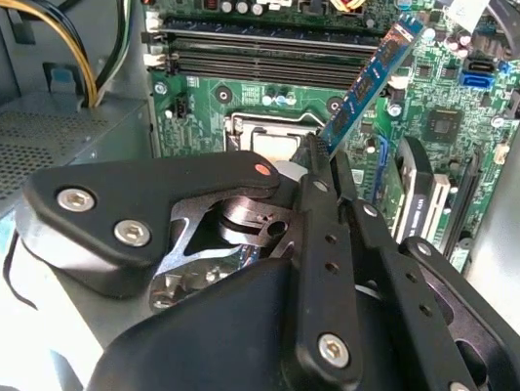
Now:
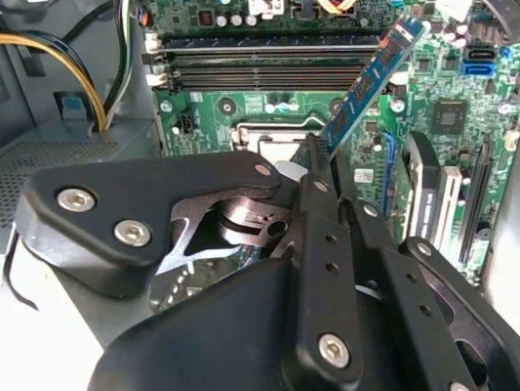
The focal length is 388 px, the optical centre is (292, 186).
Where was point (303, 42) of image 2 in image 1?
[308, 37]
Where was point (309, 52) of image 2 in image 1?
[313, 47]
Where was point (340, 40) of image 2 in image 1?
[345, 39]
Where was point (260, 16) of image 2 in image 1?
[266, 5]
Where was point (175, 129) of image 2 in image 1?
[168, 112]
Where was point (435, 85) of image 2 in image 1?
[433, 93]
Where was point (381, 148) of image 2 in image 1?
[374, 150]
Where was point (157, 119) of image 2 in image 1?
[150, 101]
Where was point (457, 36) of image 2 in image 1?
[459, 46]
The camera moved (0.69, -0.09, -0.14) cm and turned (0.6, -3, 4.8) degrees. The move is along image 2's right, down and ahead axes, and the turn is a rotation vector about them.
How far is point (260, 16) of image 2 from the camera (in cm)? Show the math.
Match in image 1: (266, 5)
Lens distortion: small
Without the rotation = (266, 5) rotated by (-0.6, 3, -4.8) degrees = (272, 12)
Parallax in x = 272 - 260 = 12 px
Pixels from centre = 272 - 292 = -20 px
Depth = (focal length * move right - pixels from centre * move ahead) / parallax = (388 * 0.69 - (-20) * (-0.14)) / 12 = (267.72 - 2.8) / 12 = 264.92 / 12 = 22.1 cm
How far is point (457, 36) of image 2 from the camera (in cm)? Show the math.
Match in image 1: (459, 46)
Lens distortion: small
Without the rotation = (459, 46) rotated by (-0.6, 3, -4.8) degrees = (470, 33)
Parallax in x = 470 - 457 = 13 px
Pixels from centre = 470 - 292 = 178 px
Depth = (focal length * move right - pixels from centre * move ahead) / parallax = (388 * 0.69 - 178 * (-0.14)) / 13 = (267.72 - (-24.92)) / 13 = 292.64 / 13 = 22.5 cm
